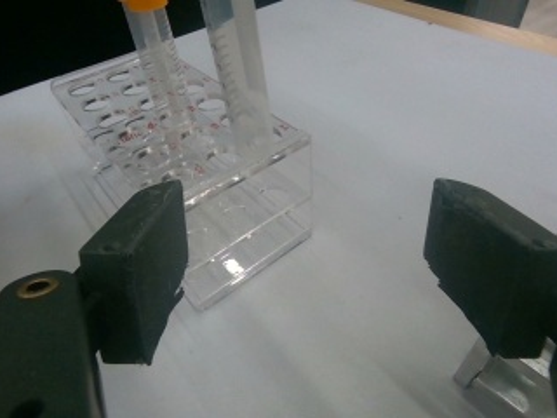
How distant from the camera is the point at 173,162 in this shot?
17.5cm

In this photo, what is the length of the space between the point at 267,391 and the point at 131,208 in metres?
0.118

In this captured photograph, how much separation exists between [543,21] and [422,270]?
8.667 feet

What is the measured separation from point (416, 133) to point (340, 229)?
118 mm

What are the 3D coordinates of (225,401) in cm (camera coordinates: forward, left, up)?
(16.5, 2.3, -8.5)

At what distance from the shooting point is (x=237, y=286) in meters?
0.205

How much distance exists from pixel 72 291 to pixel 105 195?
216 millimetres

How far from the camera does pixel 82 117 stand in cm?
21.1

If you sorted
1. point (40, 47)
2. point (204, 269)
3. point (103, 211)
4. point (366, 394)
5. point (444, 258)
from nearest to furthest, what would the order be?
point (444, 258) < point (366, 394) < point (204, 269) < point (103, 211) < point (40, 47)

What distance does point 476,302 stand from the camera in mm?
84

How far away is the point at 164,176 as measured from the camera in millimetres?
169

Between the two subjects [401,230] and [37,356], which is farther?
[401,230]

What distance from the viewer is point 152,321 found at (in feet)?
0.259

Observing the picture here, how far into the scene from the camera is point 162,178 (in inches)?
6.63

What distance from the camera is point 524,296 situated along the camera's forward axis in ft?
0.237

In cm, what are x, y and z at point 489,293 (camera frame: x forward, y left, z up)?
(8.0, -4.5, -1.8)

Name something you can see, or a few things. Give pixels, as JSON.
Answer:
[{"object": "clear plastic rack", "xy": [199, 187]}]

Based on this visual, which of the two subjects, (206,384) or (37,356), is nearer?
(37,356)
